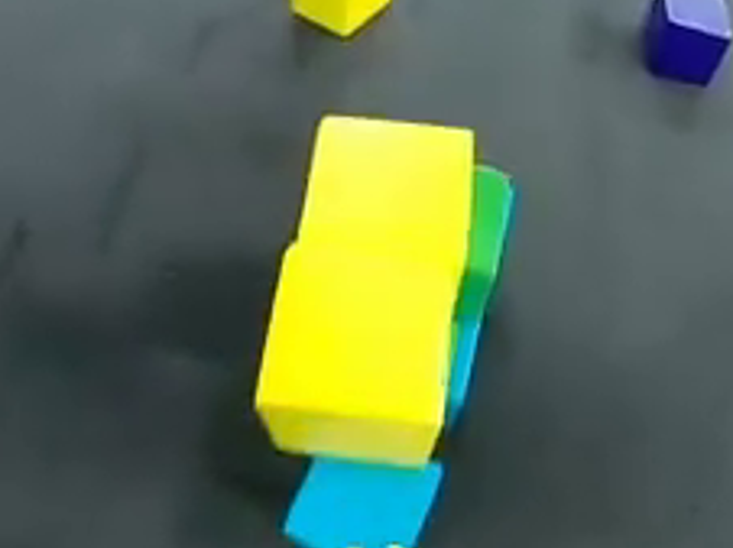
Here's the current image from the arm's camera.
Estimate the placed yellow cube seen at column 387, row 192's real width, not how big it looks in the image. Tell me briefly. Measured across, the placed yellow cube seen at column 387, row 192 comes to 3.1cm.
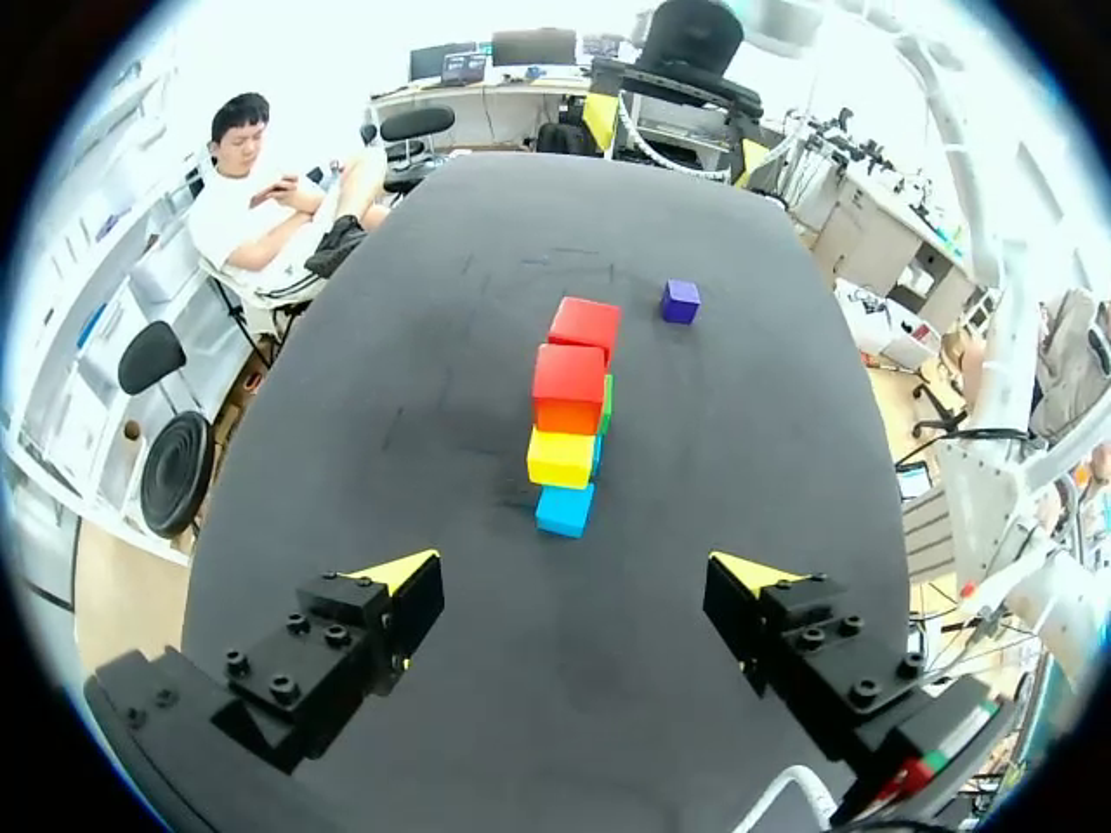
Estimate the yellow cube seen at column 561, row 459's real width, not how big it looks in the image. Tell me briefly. Measured across, the yellow cube seen at column 561, row 459 comes to 3.0cm.
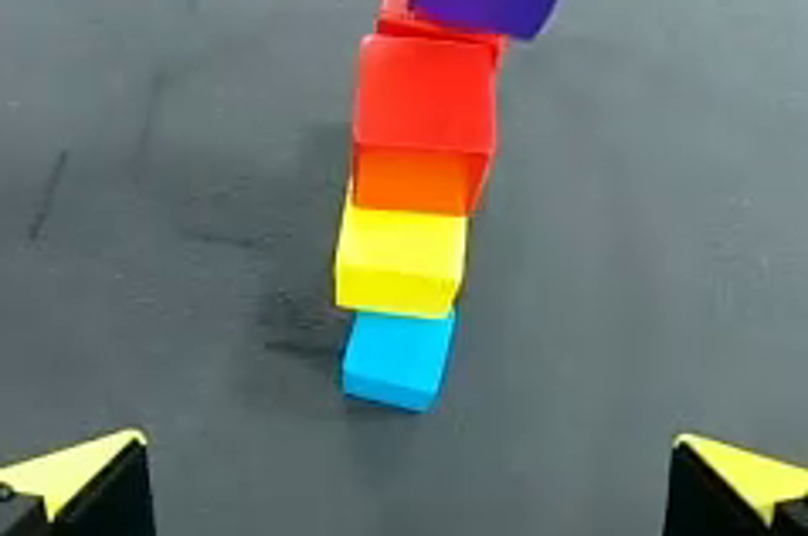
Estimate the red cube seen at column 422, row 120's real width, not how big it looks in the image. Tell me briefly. Measured across, the red cube seen at column 422, row 120 comes to 3.1cm.
